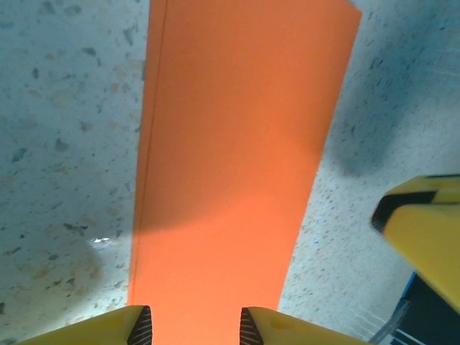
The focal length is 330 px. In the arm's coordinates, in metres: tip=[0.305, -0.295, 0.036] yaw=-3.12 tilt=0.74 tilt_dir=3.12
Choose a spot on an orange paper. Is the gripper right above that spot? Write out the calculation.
Orange paper: at (243, 86)
Where the gripper would land: (145, 276)
Error right in the picture: about 0.042 m
Error up in the picture: about 0.056 m
Picture right, in the arm's axes = (cos(yaw), sin(yaw)) = (cos(-3.12), sin(-3.12)) = (-1.000, -0.022)
Picture up, in the arm's axes = (-sin(yaw), cos(yaw)) = (0.022, -1.000)
Move = error right * picture right + error up * picture up = 0.042 * (-1.000, -0.022) + 0.056 * (0.022, -1.000) = (-0.041, -0.057) m
Target = tip + move = (0.305, -0.295) + (-0.041, -0.057) = (0.264, -0.352) m
Distance to move = sqrt((-0.041)^2 + (-0.057)^2) = 0.070 m
Lined up (within 0.02 m)? 0.070 >= 0.02, so no
